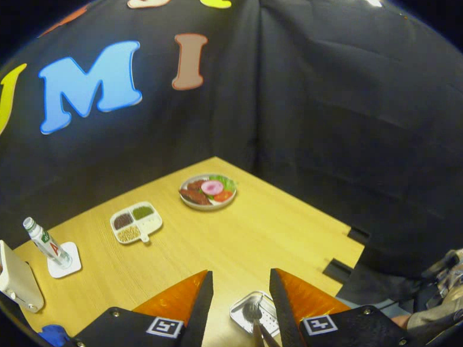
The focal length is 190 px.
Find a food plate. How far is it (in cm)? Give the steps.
Position in the image: (207, 189)
Opposite edges: (180, 194), (236, 190)
Apparent span = sqrt((236 - 180)**2 + (194 - 190)**2) = 56 px
Physical span ~ 20.8 cm
Depth = focal length * physical span / apparent span = 190 * 20.8 / 56 = 70.6 cm
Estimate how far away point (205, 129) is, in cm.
87.4
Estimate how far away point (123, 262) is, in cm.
42.0
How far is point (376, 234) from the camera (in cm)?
86.1
